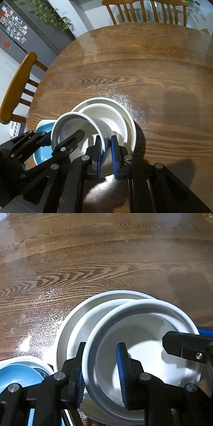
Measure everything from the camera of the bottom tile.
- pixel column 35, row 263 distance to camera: 26 centimeters
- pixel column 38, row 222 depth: 33 centimeters
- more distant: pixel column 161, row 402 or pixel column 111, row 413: pixel column 111, row 413
